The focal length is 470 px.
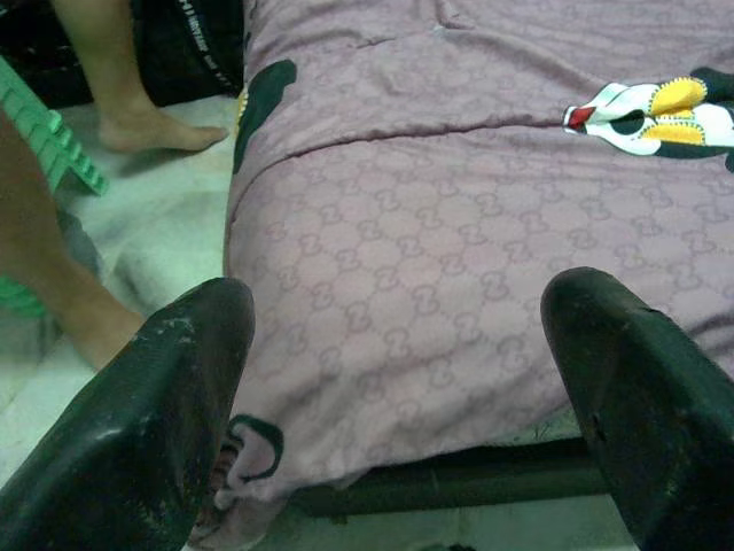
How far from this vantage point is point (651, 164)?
26.8 centimetres

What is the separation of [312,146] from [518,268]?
156 mm

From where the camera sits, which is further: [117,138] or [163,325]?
[117,138]

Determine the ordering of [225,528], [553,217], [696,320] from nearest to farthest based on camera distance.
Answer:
[696,320], [553,217], [225,528]

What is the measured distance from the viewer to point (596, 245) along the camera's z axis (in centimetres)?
23.5

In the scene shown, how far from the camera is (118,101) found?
2.522ft

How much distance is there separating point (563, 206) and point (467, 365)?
0.108 meters

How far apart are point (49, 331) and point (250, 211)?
64.0cm

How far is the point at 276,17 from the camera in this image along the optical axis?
42.8cm

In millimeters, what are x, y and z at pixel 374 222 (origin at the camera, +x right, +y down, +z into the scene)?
(2, -29, 253)

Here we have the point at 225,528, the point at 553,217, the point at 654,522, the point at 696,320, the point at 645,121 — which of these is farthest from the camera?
the point at 225,528

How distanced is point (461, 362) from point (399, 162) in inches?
5.14

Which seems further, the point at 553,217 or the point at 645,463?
the point at 553,217

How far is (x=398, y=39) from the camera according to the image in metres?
0.367

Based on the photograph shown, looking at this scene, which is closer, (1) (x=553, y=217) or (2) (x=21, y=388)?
(1) (x=553, y=217)

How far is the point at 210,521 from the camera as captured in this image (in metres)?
0.378

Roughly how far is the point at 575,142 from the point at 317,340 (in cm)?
19.6

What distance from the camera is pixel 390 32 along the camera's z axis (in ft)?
1.232

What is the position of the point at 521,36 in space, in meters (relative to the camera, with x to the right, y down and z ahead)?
(0.118, -0.188, 0.364)

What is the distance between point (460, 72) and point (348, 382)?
241mm

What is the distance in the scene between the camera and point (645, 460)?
66 millimetres

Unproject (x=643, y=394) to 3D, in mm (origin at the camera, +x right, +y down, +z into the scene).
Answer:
(39, 17, 66)

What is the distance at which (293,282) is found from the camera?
0.790ft
